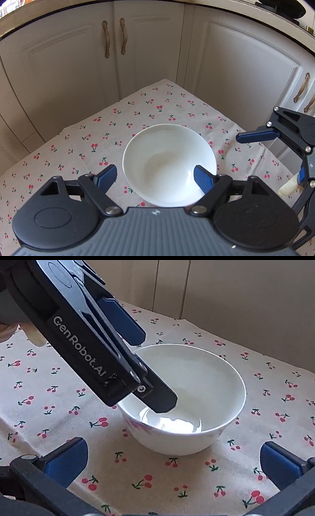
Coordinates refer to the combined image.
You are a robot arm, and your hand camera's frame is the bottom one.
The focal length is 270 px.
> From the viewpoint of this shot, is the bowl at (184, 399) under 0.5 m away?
Yes.
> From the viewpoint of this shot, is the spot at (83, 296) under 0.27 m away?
Yes.
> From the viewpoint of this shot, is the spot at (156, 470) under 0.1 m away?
No.
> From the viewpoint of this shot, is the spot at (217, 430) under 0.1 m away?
No.
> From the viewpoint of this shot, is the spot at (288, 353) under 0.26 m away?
No.
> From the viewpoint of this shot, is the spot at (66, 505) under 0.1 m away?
Yes.
